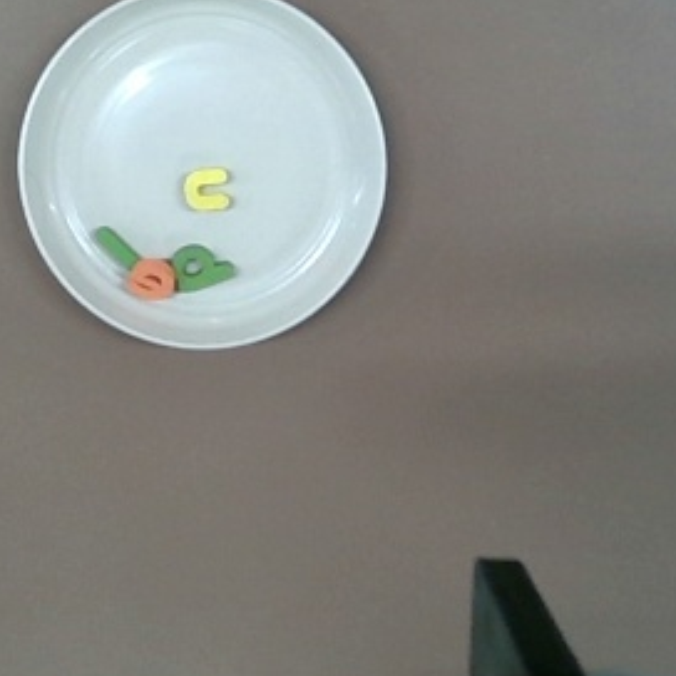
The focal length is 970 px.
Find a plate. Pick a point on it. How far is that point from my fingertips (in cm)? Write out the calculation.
Where the fingertips would meet: at (198, 580), depth ~ 16.4 cm
Plate: at (197, 120), depth ~ 53.6 cm
Ahead = object depth - fingertip depth = 53.6 - 16.4 = 37.2 cm
Right of the fingertips ~ -2.5 cm
Down from the fingertips ~ -12.1 cm
Straight-line distance = sqrt(ahead**2 + right**2 + down**2) = sqrt(37.2**2 + (-2.5)**2 + (-12.1)**2) = 39.2 cm
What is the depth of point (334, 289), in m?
0.533
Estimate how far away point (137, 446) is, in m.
0.569
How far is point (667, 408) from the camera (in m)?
0.569
